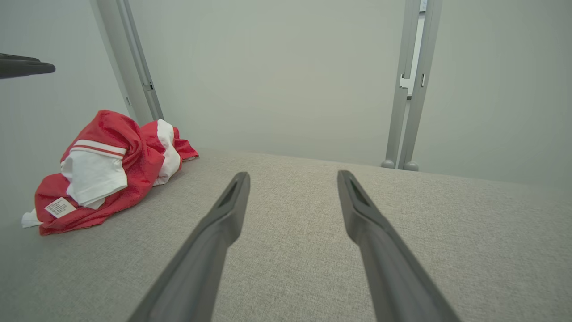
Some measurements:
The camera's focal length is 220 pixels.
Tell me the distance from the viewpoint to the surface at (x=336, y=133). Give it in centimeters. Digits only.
74.3
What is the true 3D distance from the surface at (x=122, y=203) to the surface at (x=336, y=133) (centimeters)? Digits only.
60.8
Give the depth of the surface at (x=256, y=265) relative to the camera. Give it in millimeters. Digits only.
235
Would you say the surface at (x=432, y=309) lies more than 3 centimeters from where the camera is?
yes
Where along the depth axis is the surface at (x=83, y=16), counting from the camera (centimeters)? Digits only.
72.4
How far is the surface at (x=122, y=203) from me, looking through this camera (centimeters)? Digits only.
33.5
